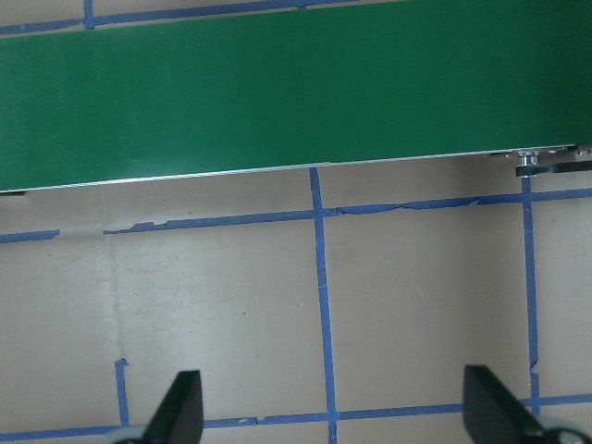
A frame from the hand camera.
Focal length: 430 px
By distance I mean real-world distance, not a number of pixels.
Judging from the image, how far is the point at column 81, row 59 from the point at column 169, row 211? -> 17.7 centimetres
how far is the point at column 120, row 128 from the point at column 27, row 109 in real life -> 9.3 centimetres
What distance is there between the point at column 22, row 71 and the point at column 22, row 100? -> 2.8 centimetres
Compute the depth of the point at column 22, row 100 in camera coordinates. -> 41.2 centimetres
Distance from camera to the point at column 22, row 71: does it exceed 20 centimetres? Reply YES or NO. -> YES
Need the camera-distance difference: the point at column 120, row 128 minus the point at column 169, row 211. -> -8.2 centimetres
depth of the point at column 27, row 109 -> 41.3 centimetres
